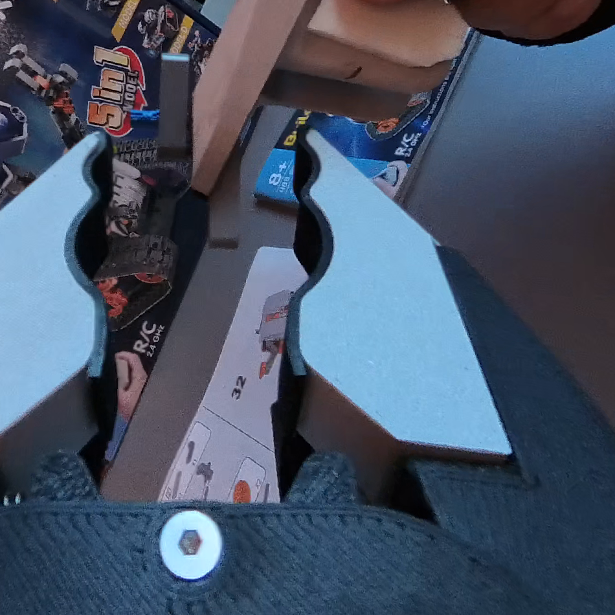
Prompt: How far off is point (68, 233) from whoever took this picture? Use centimetres.
Response: 8.8 centimetres

Prompt: What's the range from the camera to point (195, 20)? Use centimetres.
Response: 33.7 centimetres

Prompt: Please report the distance between the lens and point (347, 371). Use centimetres.
Response: 7.7 centimetres

Prompt: Which is nearest the camera out of point (195, 334) and point (435, 197)?
Response: point (435, 197)

Prompt: What depth does the camera see point (394, 455) at? Use centimetres.
Response: 7.1 centimetres

Prompt: Has point (186, 193) got more than 70 centimetres of space between it and the camera?
Response: no

